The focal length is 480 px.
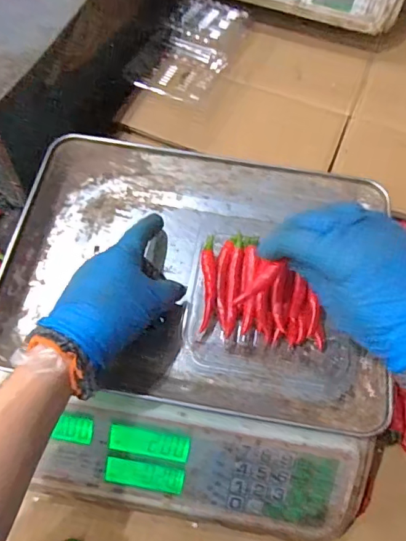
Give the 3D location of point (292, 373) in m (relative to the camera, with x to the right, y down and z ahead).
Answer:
(0.072, 0.084, 0.392)

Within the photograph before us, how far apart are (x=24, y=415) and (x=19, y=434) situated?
0.041 ft

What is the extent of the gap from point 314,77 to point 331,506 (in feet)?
1.811

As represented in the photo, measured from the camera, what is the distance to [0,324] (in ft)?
1.282

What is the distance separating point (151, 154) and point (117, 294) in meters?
0.198

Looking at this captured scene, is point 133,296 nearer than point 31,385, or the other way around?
point 31,385

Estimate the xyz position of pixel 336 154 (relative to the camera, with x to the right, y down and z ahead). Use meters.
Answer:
(0.172, -0.150, 0.629)

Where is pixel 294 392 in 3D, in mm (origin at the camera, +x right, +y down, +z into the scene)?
(73, 98, 386)

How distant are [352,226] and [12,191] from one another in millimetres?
388

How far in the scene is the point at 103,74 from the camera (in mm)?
615

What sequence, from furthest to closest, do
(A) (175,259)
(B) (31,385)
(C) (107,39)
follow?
(C) (107,39), (A) (175,259), (B) (31,385)

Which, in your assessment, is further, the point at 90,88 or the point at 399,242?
the point at 90,88

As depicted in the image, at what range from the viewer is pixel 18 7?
50.8 cm

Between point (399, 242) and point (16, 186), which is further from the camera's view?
point (16, 186)

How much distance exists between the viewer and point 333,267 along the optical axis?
310mm

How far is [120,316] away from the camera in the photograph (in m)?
0.323

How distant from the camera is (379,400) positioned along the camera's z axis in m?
0.375

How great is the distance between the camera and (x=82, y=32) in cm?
53.9

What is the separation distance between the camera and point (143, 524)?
17.02 inches

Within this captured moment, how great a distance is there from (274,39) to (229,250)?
0.440 metres

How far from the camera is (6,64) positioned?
0.471 m

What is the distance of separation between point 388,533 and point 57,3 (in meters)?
0.626

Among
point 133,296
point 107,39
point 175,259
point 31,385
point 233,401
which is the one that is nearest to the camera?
point 31,385
